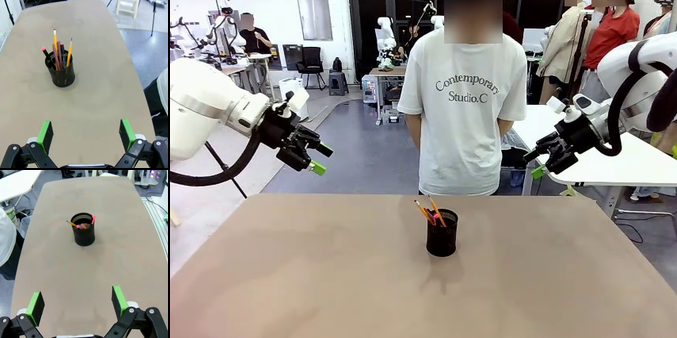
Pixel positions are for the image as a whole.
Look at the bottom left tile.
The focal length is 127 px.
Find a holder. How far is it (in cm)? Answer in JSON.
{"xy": [83, 234], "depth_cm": 42.6}
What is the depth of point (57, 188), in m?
0.731
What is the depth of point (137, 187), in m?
2.093
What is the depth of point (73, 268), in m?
0.453
